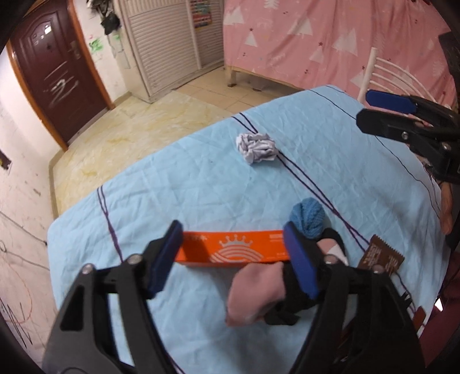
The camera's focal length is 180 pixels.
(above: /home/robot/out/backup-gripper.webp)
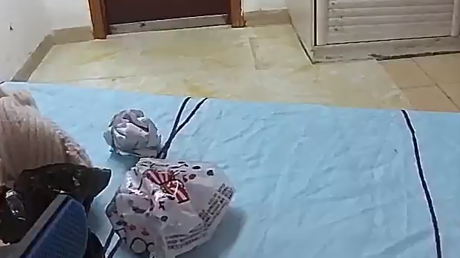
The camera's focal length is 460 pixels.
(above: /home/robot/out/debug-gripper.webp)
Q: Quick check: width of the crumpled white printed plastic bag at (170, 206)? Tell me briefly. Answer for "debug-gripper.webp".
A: About 51 millimeters across.
